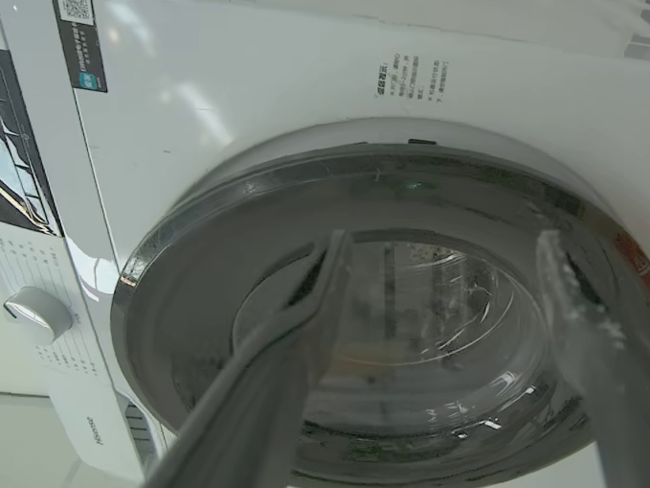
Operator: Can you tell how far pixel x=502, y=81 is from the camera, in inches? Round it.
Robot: About 12 in from the camera.
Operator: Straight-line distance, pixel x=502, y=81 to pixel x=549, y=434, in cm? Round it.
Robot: Roughly 39 cm.
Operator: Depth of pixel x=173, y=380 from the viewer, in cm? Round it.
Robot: I'd say 46 cm.
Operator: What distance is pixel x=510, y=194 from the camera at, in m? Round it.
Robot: Roughly 0.31 m.
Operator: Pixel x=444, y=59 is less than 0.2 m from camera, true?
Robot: no
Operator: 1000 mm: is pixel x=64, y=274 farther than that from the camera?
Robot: no
